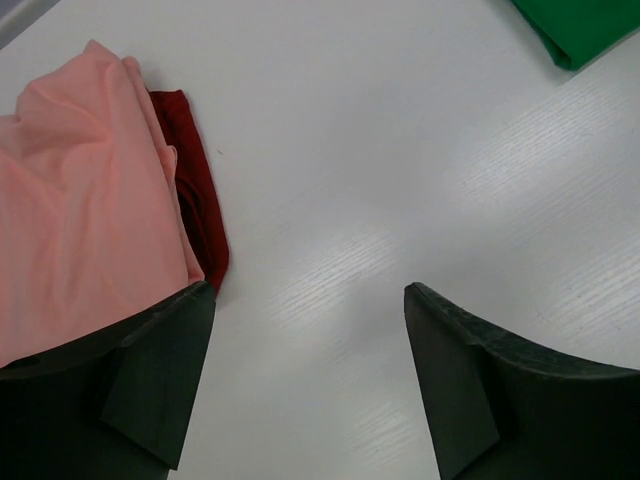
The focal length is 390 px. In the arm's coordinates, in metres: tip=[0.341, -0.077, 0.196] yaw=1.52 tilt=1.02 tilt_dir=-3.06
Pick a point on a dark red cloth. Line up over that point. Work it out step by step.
Dark red cloth: pixel (194, 182)
Where the gripper would land: (362, 289)
Gap right in the image: about -0.145 m
Gap up in the image: about 0.096 m
Image right, in the arm's axes = (cos(yaw), sin(yaw)) = (cos(1.52), sin(1.52)) = (0.051, 0.999)
Image up, in the arm's axes = (-sin(yaw), cos(yaw)) = (-0.999, 0.051)
Move = gap right * image right + gap up * image up = -0.145 * (0.051, 0.999) + 0.096 * (-0.999, 0.051) = (-0.103, -0.140) m
New position = tip + move = (0.341, -0.077) + (-0.103, -0.140) = (0.238, -0.217) m
Length of the move = sqrt((-0.103)^2 + (-0.140)^2) = 0.174 m
Lined up before moving (within 0.02 m)? 0.174 >= 0.02, so no
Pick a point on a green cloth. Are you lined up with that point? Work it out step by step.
Green cloth: pixel (576, 30)
Where the gripper would land: (362, 289)
Gap right in the image: about 0.168 m
Gap up in the image: about 0.191 m
Image right, in the arm's axes = (cos(yaw), sin(yaw)) = (cos(1.52), sin(1.52)) = (0.051, 0.999)
Image up, in the arm's axes = (-sin(yaw), cos(yaw)) = (-0.999, 0.051)
Move = gap right * image right + gap up * image up = 0.168 * (0.051, 0.999) + 0.191 * (-0.999, 0.051) = (-0.182, 0.178) m
New position = tip + move = (0.341, -0.077) + (-0.182, 0.178) = (0.159, 0.101) m
Length of the move = sqrt((-0.182)^2 + 0.178^2) = 0.255 m
Lined up (within 0.02 m)? 0.255 >= 0.02, so no
